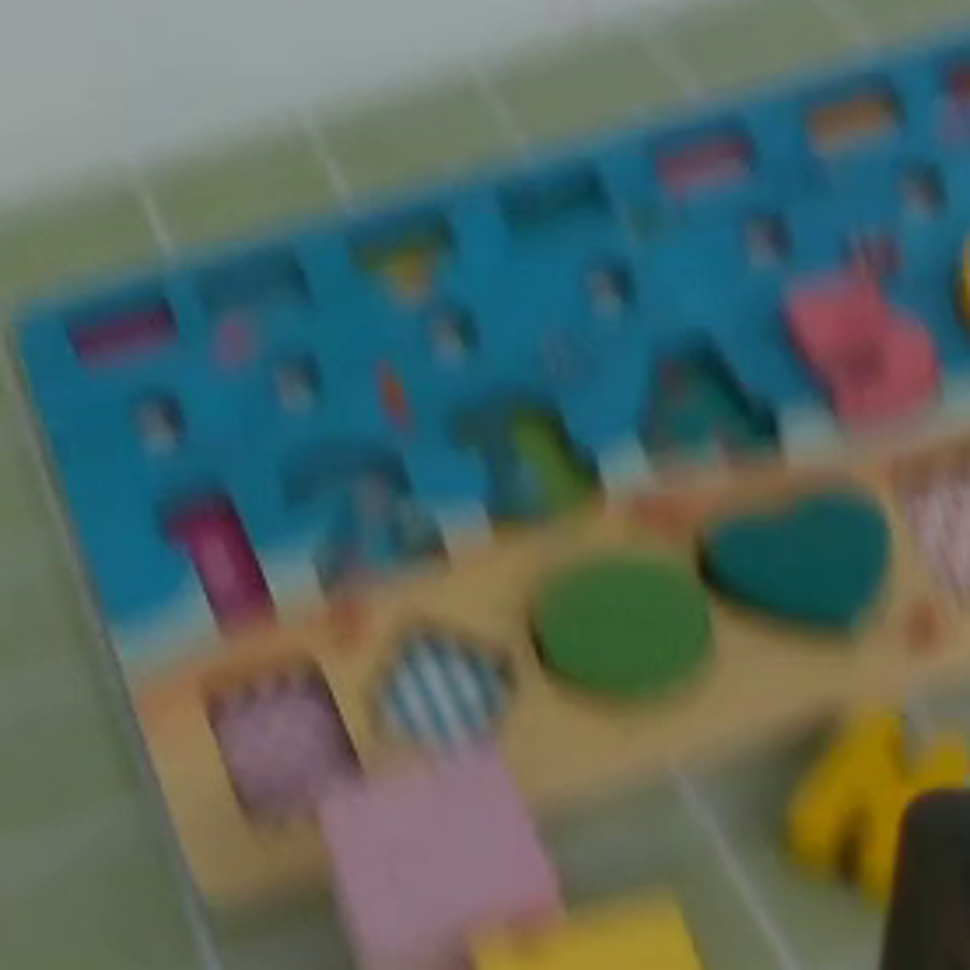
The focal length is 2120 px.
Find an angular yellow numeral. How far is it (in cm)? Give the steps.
Position in the image: (856, 782)
Edge pixels: (815, 873), (911, 744)
Span in the image = sqrt((911 - 815)^2 + (873 - 744)^2) = 161 px
True span: about 3.0 cm
Distance from the camera = focal length * true span / span in the image = 2120 * 3.0 / 161 = 39.5 cm
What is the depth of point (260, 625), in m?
0.437
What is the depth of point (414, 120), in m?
0.564
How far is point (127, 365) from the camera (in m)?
0.504
